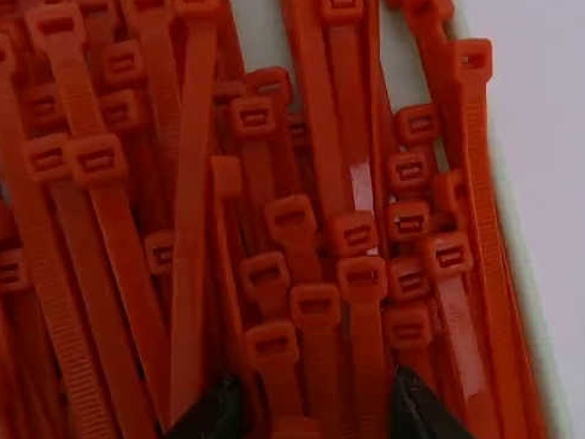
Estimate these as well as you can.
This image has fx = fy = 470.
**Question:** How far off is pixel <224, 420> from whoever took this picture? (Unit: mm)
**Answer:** 75 mm

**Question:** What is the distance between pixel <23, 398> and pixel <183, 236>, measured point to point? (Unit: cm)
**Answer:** 4.3 cm

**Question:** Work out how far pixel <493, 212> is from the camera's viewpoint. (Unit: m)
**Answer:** 0.095 m

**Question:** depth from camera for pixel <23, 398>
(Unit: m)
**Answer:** 0.090 m

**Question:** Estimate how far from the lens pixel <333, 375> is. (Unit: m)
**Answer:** 0.088 m

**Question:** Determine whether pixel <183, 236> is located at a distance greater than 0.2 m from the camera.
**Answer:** no

